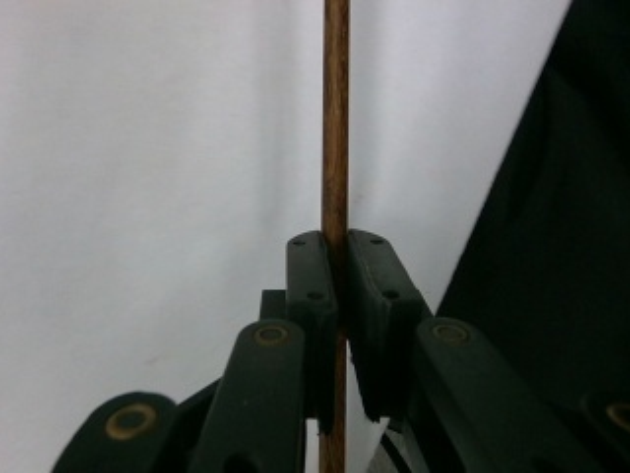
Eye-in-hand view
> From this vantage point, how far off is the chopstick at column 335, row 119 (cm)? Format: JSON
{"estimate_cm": 9.8}
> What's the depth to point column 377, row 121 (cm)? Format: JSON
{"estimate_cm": 12.9}
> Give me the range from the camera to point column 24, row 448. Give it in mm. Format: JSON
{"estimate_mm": 136}
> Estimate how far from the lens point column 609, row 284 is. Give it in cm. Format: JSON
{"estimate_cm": 17.4}
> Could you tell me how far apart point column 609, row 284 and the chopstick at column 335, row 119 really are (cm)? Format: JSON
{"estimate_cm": 14.4}
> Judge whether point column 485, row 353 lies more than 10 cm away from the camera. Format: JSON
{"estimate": false}
